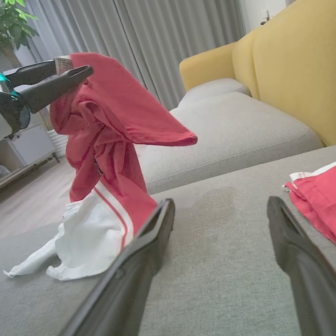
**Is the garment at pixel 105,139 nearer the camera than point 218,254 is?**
no

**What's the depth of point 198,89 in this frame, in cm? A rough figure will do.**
Around 221 centimeters.

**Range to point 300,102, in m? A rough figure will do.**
Depth: 0.70 meters.

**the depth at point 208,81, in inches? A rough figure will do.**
Approximately 98 inches.

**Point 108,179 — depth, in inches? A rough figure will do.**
Its depth is about 13 inches.

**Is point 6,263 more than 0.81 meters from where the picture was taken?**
no

